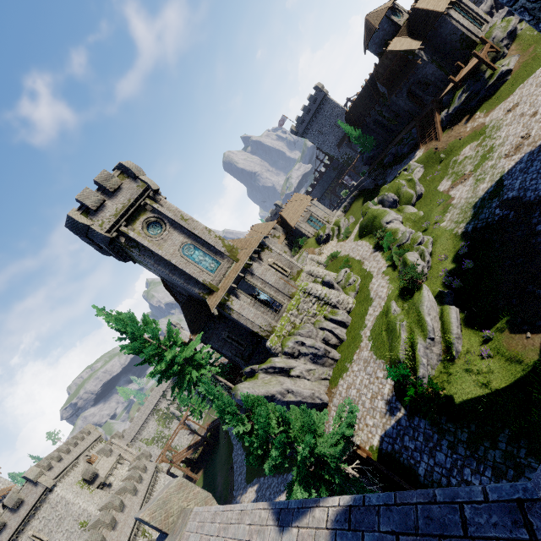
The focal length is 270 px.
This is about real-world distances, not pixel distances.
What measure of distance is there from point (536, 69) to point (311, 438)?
3781cm

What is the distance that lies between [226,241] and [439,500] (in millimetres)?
24976

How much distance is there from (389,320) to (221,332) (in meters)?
15.5

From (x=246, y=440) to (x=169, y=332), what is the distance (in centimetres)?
1237

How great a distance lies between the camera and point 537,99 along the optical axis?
74.3 ft

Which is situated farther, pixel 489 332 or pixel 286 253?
pixel 286 253

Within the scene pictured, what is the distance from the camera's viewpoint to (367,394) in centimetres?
1738

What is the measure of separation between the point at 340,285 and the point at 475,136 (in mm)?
21204

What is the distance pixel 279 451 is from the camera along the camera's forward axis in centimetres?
1180

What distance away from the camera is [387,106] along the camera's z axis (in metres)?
43.8

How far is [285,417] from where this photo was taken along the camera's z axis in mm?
12789

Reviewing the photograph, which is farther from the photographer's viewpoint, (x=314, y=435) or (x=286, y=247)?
(x=286, y=247)

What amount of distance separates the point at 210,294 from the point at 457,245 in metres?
20.7

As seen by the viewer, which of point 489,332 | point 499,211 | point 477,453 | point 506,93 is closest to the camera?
point 477,453

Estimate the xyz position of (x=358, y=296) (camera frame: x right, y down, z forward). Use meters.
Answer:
(8.42, 2.46, 25.80)

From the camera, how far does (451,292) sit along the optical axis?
58.6 ft

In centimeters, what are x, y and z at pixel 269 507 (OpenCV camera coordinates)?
(-2, 359, 410)

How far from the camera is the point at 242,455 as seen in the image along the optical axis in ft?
116

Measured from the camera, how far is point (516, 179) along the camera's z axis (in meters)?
19.2

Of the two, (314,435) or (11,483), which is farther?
(11,483)

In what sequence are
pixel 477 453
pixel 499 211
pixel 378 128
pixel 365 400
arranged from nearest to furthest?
pixel 477 453 < pixel 365 400 < pixel 499 211 < pixel 378 128

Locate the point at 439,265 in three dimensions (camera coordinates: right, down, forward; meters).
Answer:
(12.88, -0.42, 20.66)

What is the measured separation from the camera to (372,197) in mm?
44125
